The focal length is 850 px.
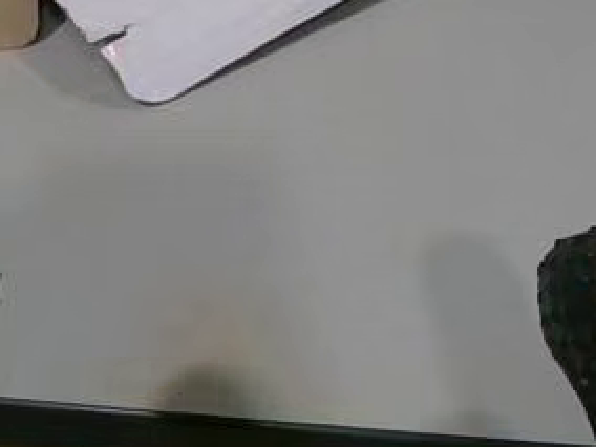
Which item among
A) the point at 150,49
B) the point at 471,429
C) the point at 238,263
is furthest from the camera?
the point at 150,49

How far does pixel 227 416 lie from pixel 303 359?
0.015 m

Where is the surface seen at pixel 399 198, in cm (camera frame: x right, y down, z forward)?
(1.8, -0.5, 15.8)

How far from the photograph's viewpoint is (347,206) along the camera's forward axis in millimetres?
158

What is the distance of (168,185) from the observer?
0.169 metres

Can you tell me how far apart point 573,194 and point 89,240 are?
9.0cm

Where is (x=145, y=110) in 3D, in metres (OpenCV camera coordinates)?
(-0.035, -0.026, 0.189)

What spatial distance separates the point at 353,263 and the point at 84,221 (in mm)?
55

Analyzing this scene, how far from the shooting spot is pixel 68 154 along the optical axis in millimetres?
182

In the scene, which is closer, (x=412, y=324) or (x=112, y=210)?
(x=412, y=324)

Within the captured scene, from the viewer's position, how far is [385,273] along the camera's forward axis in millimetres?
146

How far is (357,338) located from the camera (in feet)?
0.452

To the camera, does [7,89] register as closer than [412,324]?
No

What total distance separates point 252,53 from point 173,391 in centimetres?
9.1

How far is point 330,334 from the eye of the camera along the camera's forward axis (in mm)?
139

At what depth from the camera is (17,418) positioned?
0.458 feet

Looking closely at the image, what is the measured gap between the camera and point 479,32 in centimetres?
18.8

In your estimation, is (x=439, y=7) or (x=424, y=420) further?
(x=439, y=7)

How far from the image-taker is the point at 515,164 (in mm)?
159

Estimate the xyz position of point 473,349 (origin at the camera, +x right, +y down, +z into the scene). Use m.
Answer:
(0.026, 0.019, 0.133)

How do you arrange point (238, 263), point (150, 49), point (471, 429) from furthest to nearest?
point (150, 49) → point (238, 263) → point (471, 429)

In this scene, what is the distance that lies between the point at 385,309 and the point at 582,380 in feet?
0.160

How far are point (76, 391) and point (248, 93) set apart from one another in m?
0.079
